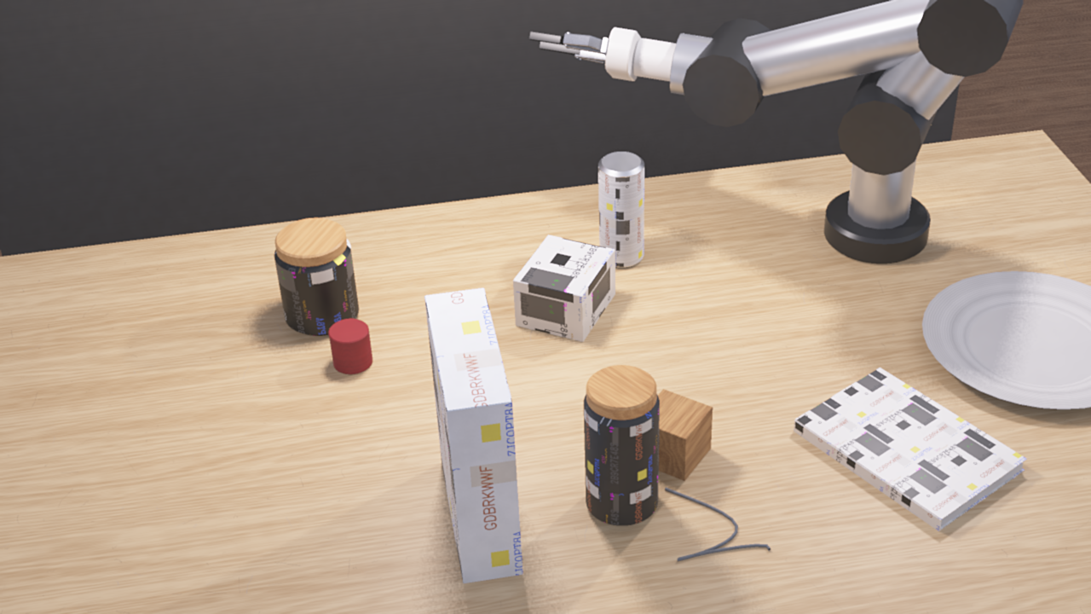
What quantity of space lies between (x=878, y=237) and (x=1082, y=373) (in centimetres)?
28.7

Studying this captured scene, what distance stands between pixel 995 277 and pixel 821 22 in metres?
0.35

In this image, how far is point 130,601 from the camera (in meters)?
1.37

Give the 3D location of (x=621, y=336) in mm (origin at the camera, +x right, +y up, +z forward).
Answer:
(86, -33, 1661)

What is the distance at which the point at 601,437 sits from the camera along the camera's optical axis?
135.5 centimetres

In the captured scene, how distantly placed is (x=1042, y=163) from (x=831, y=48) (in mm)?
428

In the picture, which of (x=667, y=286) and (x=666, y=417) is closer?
(x=666, y=417)

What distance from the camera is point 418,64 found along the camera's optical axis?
209.2 cm

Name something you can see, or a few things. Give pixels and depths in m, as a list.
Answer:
- jar (621,445): 1.353 m
- cylinder (350,346): 1.598 m

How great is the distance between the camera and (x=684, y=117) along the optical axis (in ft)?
7.28

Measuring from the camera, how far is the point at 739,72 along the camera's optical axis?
1729 mm

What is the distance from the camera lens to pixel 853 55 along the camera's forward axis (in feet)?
5.42

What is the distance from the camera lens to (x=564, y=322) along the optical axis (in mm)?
1649

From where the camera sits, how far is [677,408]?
1473 mm

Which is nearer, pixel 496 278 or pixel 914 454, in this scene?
pixel 914 454

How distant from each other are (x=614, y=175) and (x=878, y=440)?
0.43m

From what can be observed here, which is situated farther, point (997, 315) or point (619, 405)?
point (997, 315)

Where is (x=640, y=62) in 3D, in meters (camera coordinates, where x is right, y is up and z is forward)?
(0.115, 0.295, 1.792)
